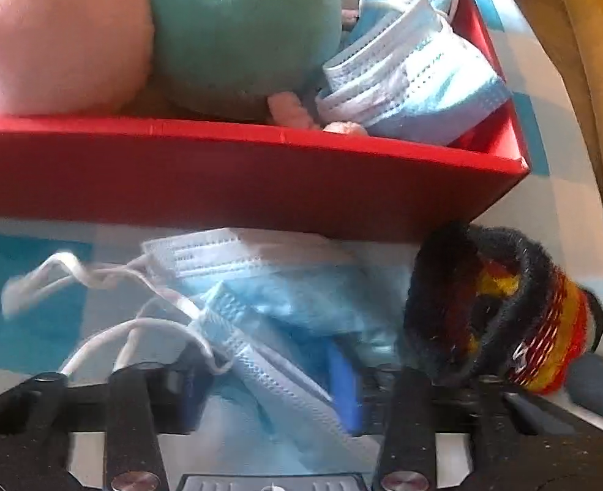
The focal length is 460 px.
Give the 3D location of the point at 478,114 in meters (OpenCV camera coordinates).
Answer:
(0.066, -0.048, 0.157)

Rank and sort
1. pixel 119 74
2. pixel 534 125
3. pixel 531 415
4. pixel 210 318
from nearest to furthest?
pixel 531 415
pixel 119 74
pixel 210 318
pixel 534 125

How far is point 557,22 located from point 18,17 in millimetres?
1022

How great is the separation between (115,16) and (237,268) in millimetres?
95

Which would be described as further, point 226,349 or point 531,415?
point 226,349

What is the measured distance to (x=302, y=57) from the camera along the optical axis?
154 mm

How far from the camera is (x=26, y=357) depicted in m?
0.153

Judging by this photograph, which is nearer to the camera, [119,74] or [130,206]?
[119,74]

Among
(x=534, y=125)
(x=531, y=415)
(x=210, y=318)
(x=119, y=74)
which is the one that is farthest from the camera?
(x=534, y=125)

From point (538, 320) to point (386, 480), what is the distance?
0.375 feet

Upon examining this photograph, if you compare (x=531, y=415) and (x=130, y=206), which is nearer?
(x=531, y=415)

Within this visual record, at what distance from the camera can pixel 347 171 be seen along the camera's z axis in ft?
0.479

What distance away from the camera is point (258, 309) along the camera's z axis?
0.157 m

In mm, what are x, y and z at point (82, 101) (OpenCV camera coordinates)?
(-70, -46, 130)

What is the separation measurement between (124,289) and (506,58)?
26.7 cm

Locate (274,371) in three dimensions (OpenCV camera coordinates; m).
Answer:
(-0.009, 0.041, 0.148)

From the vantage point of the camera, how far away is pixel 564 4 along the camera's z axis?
0.820 meters

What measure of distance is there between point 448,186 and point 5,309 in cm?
17.7

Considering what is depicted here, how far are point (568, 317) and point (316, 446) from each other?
107mm

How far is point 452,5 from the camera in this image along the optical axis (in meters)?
0.171

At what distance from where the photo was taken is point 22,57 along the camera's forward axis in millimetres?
112

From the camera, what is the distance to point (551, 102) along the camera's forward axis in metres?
0.260

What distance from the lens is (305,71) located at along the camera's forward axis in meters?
0.160
